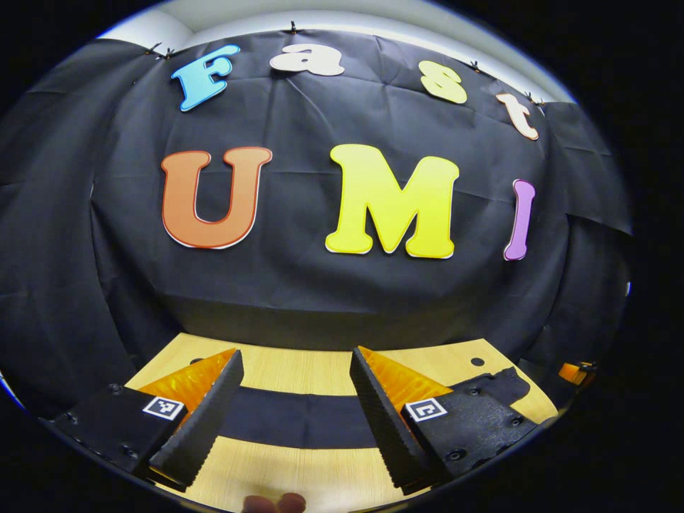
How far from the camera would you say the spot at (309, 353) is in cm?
60.9 centimetres
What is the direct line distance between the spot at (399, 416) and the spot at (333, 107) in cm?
65.0 centimetres
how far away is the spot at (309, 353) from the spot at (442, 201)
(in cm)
60.4 centimetres
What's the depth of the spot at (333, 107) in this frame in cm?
47.4 centimetres
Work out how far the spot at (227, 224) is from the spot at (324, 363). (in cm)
49.3 centimetres
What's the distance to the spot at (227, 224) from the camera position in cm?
49.8 centimetres
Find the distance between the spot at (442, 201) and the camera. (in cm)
54.6 centimetres
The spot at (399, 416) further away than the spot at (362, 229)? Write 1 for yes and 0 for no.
0
